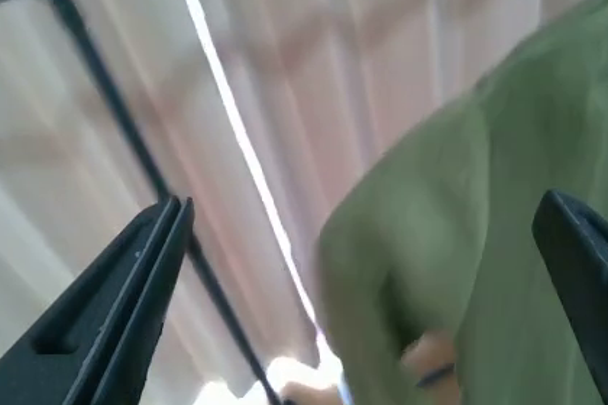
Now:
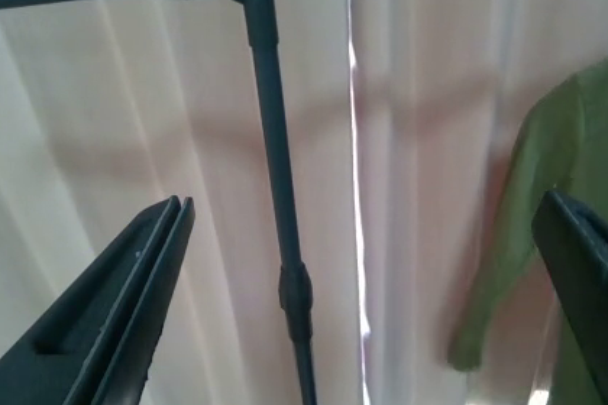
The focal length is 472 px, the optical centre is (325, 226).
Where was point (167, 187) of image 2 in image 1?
[75, 159]
